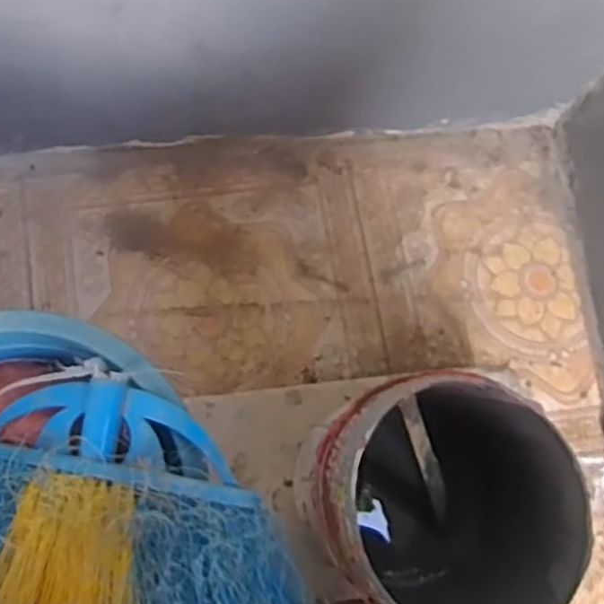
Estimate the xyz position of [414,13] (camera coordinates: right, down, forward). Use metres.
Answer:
(0.096, -0.262, 0.651)

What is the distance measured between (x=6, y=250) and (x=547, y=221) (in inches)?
26.01

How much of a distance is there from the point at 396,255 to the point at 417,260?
2.7 centimetres

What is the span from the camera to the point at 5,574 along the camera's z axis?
1.381 ft

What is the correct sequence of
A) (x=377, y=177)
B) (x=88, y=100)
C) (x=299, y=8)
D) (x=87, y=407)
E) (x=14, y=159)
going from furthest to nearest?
(x=377, y=177) > (x=14, y=159) > (x=88, y=100) > (x=299, y=8) > (x=87, y=407)

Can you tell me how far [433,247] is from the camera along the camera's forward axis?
0.89 meters

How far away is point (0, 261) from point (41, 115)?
0.607 ft

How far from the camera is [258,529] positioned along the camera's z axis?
0.40 metres

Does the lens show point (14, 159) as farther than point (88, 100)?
Yes

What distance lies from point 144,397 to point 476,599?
369 millimetres

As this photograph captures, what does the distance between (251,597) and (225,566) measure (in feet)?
0.07

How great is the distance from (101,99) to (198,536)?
0.49m

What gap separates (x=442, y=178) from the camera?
905 mm

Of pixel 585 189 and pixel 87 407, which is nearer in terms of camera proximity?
pixel 87 407

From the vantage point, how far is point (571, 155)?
0.92m

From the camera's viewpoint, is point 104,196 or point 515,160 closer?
point 104,196

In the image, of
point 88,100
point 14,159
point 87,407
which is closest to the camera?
point 87,407

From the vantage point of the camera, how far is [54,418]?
462 mm

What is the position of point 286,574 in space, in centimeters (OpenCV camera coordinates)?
(-1.2, 15.0, 39.8)

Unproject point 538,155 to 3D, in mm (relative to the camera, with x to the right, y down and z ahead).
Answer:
(286, -186, 936)

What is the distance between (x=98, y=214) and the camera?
81.0 cm

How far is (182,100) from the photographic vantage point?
739 mm

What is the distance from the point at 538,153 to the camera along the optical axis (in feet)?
3.08
